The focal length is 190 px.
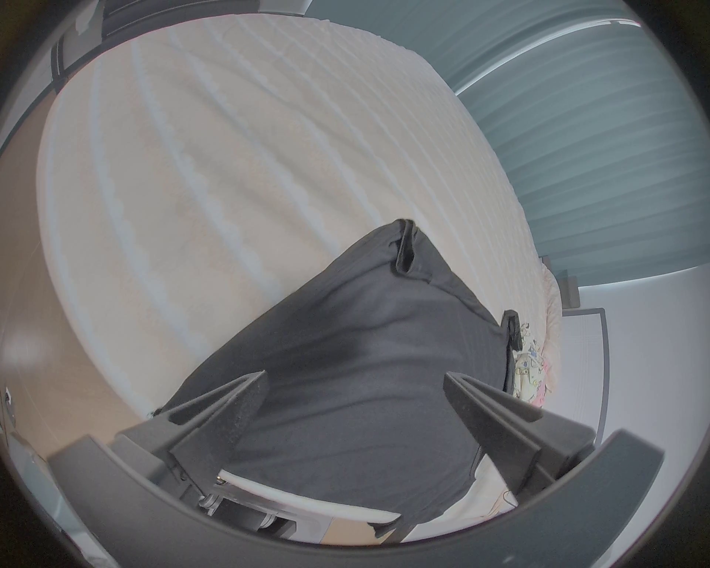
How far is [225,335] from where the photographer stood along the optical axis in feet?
0.441

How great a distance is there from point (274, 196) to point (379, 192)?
5.50 inches

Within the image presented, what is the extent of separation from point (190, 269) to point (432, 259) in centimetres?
27.6

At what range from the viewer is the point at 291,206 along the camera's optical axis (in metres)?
0.177

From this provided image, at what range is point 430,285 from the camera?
264 mm

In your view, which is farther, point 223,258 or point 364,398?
point 364,398

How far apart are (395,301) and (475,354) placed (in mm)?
235

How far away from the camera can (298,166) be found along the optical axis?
0.185m

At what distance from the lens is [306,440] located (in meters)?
0.146

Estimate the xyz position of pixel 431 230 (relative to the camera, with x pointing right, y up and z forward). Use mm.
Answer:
(125, 87, 293)

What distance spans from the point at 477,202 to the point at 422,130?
23.6cm

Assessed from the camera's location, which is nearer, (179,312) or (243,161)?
(179,312)

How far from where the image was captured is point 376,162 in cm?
25.0

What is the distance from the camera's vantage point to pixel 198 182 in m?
0.131

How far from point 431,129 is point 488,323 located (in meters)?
0.479

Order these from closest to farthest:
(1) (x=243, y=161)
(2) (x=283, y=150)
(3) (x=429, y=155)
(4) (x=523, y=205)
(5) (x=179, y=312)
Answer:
(5) (x=179, y=312) → (1) (x=243, y=161) → (2) (x=283, y=150) → (3) (x=429, y=155) → (4) (x=523, y=205)

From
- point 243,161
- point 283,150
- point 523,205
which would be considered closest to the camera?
point 243,161

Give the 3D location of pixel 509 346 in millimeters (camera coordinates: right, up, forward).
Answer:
(416, -167, 415)

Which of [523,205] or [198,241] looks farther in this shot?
[523,205]

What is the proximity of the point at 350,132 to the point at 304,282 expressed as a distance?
231mm

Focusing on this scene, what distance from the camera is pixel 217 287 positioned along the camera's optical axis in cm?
13.6

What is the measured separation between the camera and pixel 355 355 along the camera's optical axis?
0.186 meters

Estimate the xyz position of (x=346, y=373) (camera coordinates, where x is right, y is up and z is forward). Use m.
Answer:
(-0.008, -0.087, 0.177)
